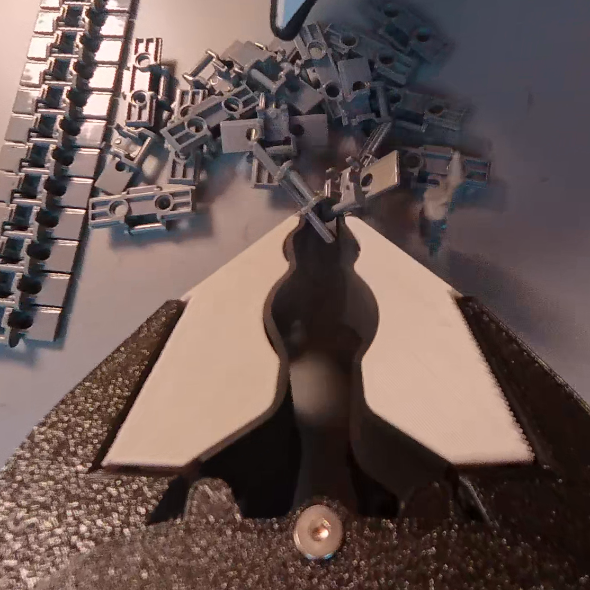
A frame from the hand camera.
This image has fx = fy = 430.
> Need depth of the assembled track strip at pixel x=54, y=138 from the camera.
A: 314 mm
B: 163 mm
B: 163 mm
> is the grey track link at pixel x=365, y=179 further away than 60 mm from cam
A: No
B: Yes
B: Yes
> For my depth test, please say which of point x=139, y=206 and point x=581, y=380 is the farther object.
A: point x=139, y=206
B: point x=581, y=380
A: point x=139, y=206
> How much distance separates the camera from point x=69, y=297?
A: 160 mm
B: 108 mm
A: 160 mm
